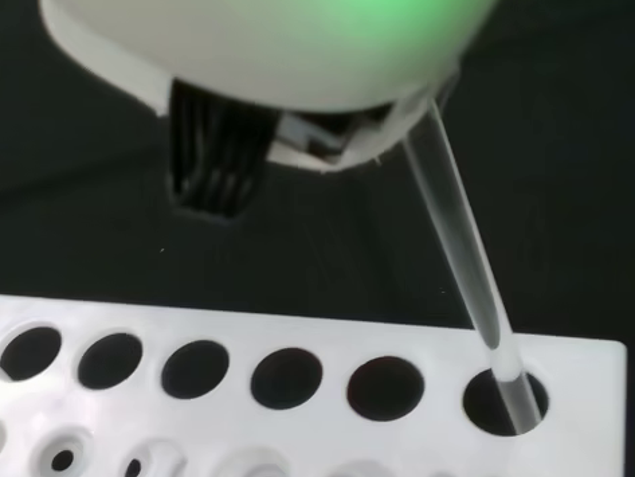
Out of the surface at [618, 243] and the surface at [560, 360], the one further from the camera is the surface at [618, 243].
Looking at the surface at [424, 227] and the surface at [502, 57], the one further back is the surface at [502, 57].
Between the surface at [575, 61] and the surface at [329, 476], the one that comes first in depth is the surface at [329, 476].
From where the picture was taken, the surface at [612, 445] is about 8 inches away.
